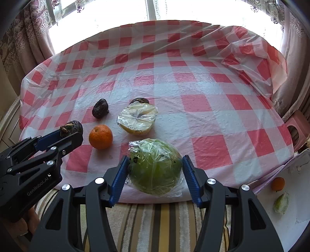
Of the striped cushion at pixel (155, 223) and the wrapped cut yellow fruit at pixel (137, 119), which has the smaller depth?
It's the striped cushion.
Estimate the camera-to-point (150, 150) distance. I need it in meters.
Maybe 0.104 m.
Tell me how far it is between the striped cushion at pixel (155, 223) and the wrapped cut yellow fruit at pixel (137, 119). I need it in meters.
That's roughly 0.146 m.
